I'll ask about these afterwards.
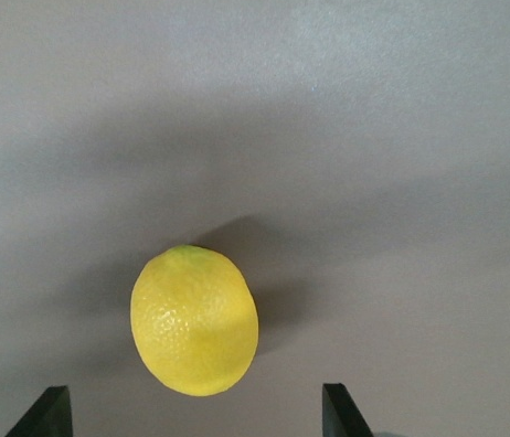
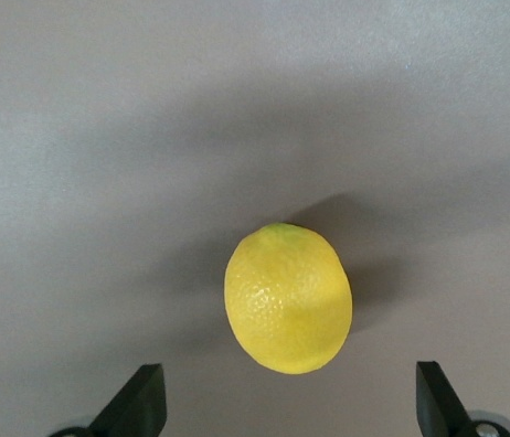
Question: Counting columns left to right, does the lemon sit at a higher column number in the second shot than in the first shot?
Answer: yes

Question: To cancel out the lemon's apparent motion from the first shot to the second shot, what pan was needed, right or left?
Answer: right

